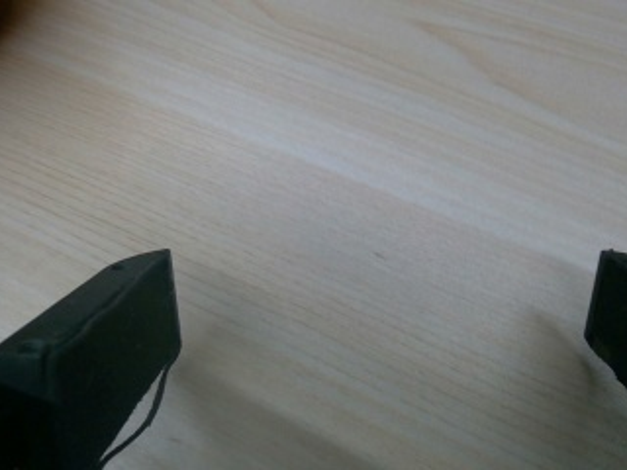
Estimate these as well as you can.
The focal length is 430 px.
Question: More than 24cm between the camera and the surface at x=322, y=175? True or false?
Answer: false

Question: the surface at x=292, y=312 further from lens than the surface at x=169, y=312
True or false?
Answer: true

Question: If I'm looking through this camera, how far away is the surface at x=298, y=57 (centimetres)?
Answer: 14.4cm

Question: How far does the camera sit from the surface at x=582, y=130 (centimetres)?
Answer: 12.3cm

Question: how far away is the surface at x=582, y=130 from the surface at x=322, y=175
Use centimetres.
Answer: 8.1cm

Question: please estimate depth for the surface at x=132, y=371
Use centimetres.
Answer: 7.1cm

